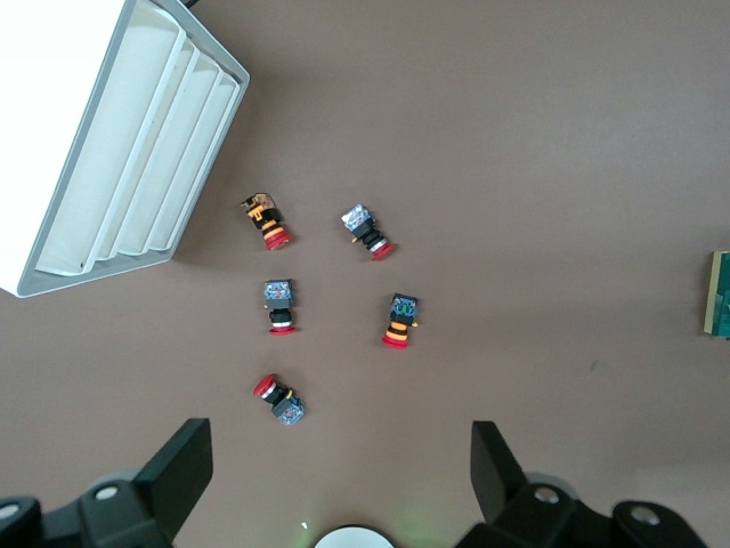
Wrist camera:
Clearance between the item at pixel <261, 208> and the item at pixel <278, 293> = 44 millimeters
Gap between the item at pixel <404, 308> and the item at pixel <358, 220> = 55 millimeters
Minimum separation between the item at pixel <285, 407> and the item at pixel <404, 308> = 161 millimeters
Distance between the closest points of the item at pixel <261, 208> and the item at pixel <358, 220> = 77 millimeters
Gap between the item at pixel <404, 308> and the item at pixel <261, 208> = 166 millimeters
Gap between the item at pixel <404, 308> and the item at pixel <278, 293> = 128 millimeters
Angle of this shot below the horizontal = 81°
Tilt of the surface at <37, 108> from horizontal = 2°
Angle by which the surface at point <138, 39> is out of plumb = 5°
